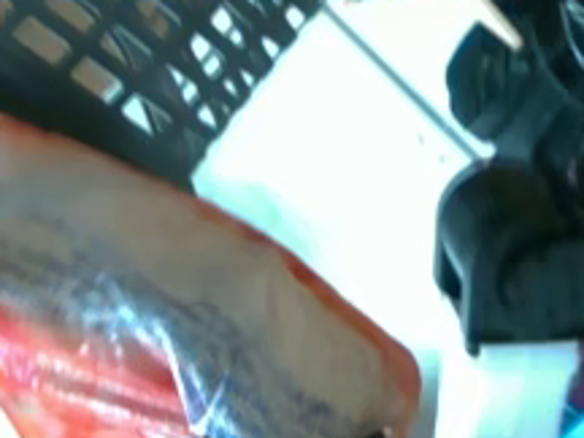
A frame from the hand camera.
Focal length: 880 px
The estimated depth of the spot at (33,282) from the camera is 8.8cm.
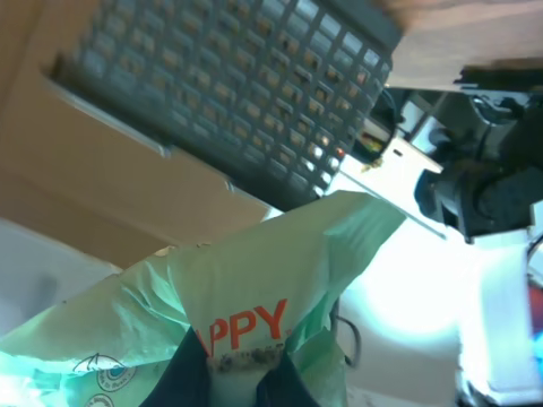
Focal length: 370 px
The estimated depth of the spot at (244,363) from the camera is 7.4cm.
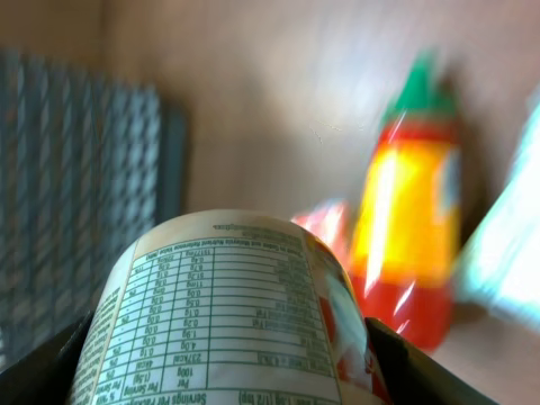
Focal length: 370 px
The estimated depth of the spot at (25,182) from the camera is 35.6cm.
